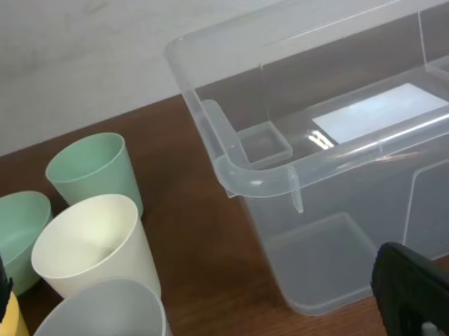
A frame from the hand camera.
Measured from the fingertips, the container near (378, 94) is 16.7 inches away.
To bring the tool in line with the teal bowl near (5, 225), nudge it left.
By my estimate, the teal bowl is 16.3 inches from the camera.
